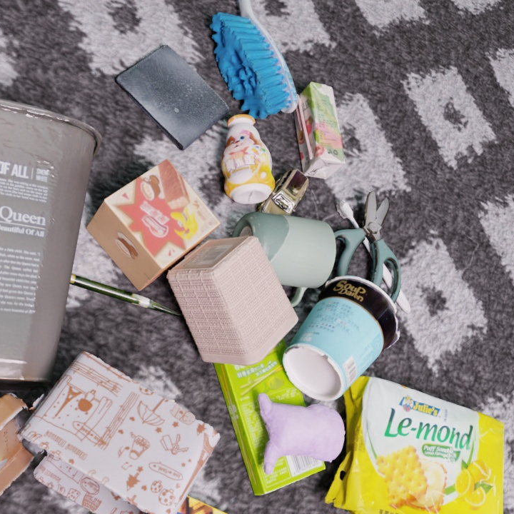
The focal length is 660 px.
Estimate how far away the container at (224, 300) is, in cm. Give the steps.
Opposite edges: (201, 244), (261, 361)
True size parallel to the image plane: about 14.0 cm
Apparent size = sqrt((261 - 201)^2 + (361 - 244)^2) = 131 px
Distance from the camera = focal length * true size / apparent size = 660 * 14.0 / 131 = 70.5 cm
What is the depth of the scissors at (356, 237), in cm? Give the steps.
Opposite edges: (387, 198), (391, 299)
True size parallel to the image plane: about 13.4 cm
Apparent size = sqrt((391 - 387)^2 + (299 - 198)^2) = 101 px
Distance from the camera = focal length * true size / apparent size = 660 * 13.4 / 101 = 87.6 cm
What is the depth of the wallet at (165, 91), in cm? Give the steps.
Opposite edges: (140, 59), (207, 130)
True size parallel to the image plane: about 12.3 cm
Apparent size = sqrt((207 - 140)^2 + (130 - 59)^2) = 98 px
Distance from the camera = focal length * true size / apparent size = 660 * 12.3 / 98 = 82.8 cm
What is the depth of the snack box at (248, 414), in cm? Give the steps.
Opposite edges: (251, 365), (289, 484)
True size parallel to the image plane: about 14.1 cm
Apparent size = sqrt((289 - 251)^2 + (484 - 365)^2) = 125 px
Distance from the camera = focal length * true size / apparent size = 660 * 14.1 / 125 = 74.4 cm
